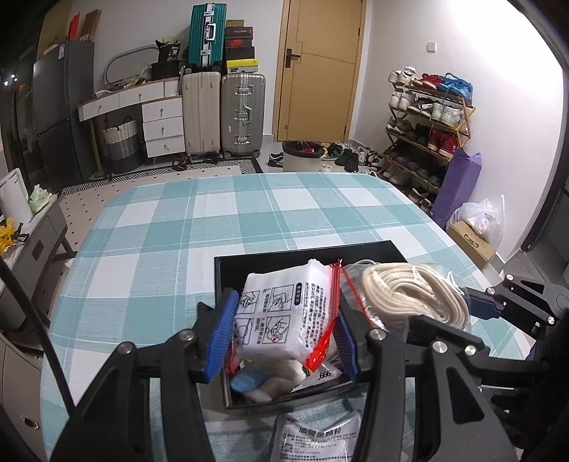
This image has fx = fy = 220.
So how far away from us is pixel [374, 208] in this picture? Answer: 16.4 inches
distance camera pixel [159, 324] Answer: 7.4 inches
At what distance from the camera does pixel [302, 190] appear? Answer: 17.3 inches
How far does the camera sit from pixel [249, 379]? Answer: 4.3 inches
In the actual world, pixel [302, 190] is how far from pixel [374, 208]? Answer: 6.1 inches
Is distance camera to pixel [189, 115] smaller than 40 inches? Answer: no
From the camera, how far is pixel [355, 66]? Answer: 71.7 inches
